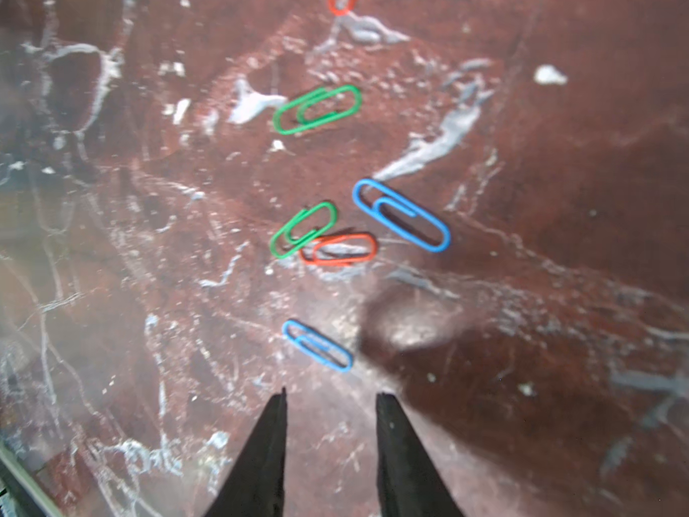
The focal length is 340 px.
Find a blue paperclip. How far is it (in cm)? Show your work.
Location: (317, 345)
Edge pixels: (283, 323), (351, 368)
Size in pixels = sqrt((351 - 283)^2 + (368 - 323)^2) = 82 px
Actual size ≈ 2.9 cm
Distance = focal length * actual size / size in pixels = 340 * 2.9 / 82 = 12.0 cm
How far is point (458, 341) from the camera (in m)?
0.090
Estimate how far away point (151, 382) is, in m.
0.186
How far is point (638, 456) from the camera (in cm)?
7.3
